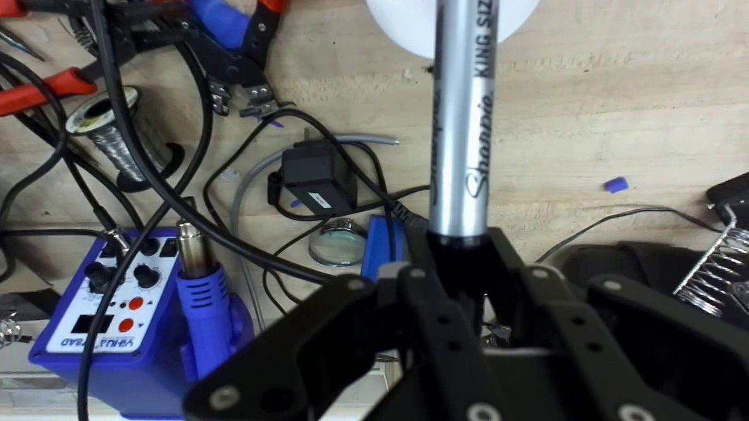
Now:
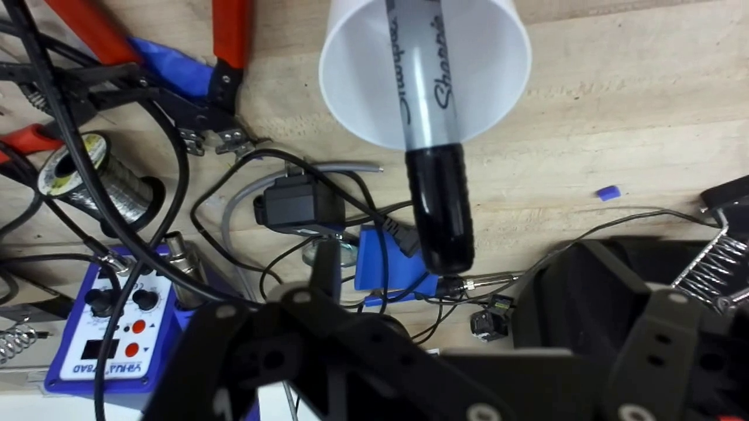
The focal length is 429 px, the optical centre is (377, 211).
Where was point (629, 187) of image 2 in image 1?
[637, 180]
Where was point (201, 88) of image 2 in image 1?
[236, 39]
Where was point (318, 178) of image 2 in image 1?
[336, 147]
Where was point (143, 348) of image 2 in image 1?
[137, 324]
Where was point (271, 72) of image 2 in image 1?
[304, 26]
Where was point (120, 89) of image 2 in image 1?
[161, 31]
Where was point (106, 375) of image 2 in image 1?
[96, 349]
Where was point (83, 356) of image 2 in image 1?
[73, 330]
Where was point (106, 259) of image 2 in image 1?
[112, 233]
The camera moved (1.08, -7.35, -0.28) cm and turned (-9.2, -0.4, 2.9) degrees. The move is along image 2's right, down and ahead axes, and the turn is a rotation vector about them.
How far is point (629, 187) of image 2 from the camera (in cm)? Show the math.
In image 1: (637, 180)
Lens distortion: small
Without the rotation = (637, 180) rotated by (9.2, 0.4, -2.9) degrees = (645, 95)
Shift in y = 95 - 187 = -92 px
Pixels from centre = 95 - 211 = -116 px
Depth = (focal length * move down - pixels from centre * move ahead) / shift = (429 * (-7.35) - (-116) * (-0.28)) / (-92) = (-3153.15 - 32.48) / (-92) = -3185.63 / (-92) = 34.6 cm
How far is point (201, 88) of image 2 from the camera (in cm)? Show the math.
In image 1: (236, 39)
Lens distortion: small
Without the rotation = (236, 39) rotated by (9.2, 0.4, -2.9) degrees = (217, -38)
Shift in y = -38 - 88 = -126 px
Pixels from centre = -38 - 211 = -249 px
Depth = (focal length * move down - pixels from centre * move ahead) / shift = (429 * (-7.35) - (-249) * (-0.28)) / (-126) = (-3153.15 - 69.72) / (-126) = -3222.87 / (-126) = 25.6 cm
